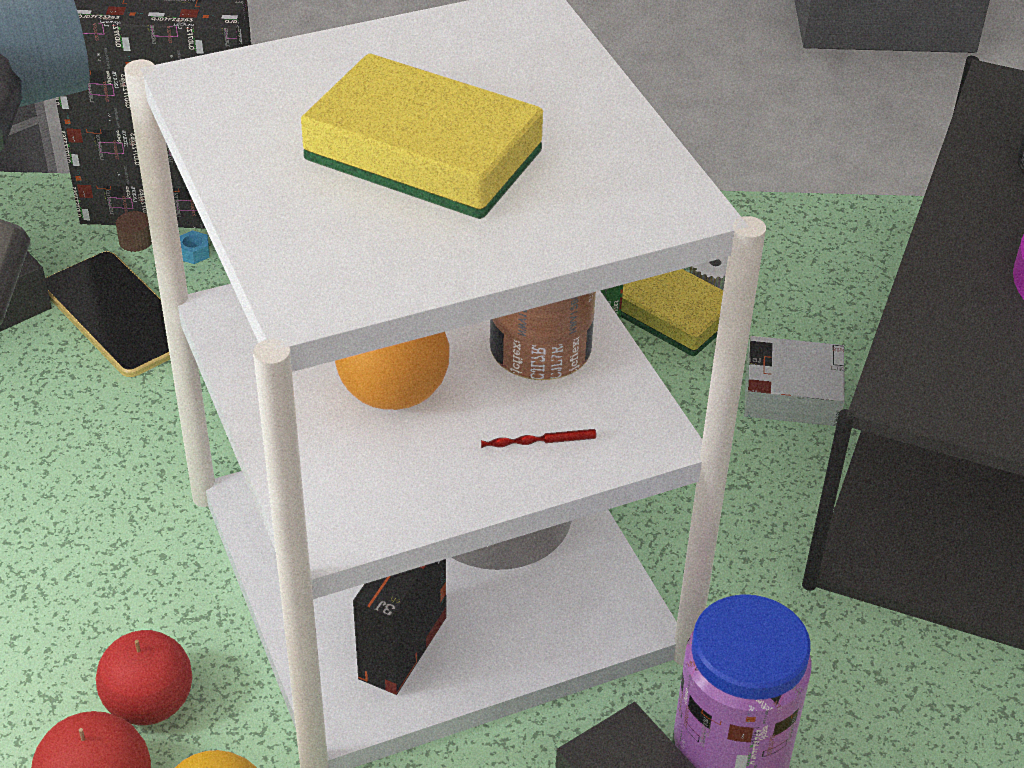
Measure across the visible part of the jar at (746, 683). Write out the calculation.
Actual span ≈ 7.2 cm
Edge pixels: (682, 674), (805, 693)
Apparent span = √((805 - 682)² + (693 - 674)²) = 124 px
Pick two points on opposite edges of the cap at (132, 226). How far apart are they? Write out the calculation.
Actual span ≈ 3.5 cm
Edge pixels: (130, 211), (136, 250)
Apparent span = √((136 - 130)² + (250 - 211)²) = 39 px
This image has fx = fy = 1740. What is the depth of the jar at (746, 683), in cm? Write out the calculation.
Depth = focal length · actual span / apparent span = 1740 · 7.2 / 124 = 101.0 cm
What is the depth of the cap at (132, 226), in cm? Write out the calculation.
Depth = focal length · actual span / apparent span = 1740 · 3.5 / 39 = 156.2 cm
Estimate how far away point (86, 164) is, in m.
1.473
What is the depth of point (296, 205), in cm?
93.9
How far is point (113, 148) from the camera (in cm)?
146.1
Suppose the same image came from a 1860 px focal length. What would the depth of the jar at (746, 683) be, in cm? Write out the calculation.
Depth = focal length · actual span / apparent span = 1860 · 7.2 / 124 = 108.0 cm
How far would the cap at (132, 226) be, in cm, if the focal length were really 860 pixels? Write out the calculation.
Depth = focal length · actual span / apparent span = 860 · 3.5 / 39 = 77.2 cm
